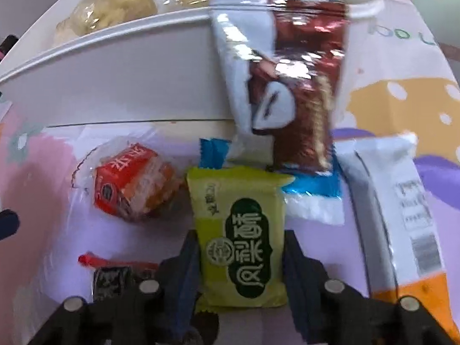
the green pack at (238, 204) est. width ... 3.6 cm
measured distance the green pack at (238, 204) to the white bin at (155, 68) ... 8.5 cm
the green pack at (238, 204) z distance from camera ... 10.6 cm
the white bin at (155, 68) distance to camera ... 12.8 cm
